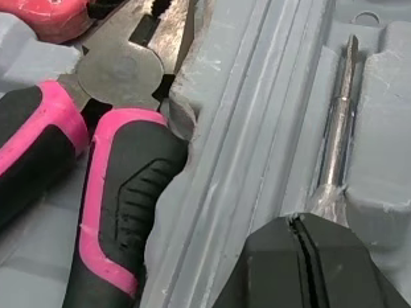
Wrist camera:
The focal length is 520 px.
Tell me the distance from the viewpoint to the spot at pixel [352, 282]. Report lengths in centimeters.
Its depth is about 7.0 centimeters.
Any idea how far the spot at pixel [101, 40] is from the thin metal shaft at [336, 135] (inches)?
Roughly 2.7 inches in a straight line.
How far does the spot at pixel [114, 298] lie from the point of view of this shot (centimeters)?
Maybe 10.2 centimeters.
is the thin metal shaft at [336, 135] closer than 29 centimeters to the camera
Yes
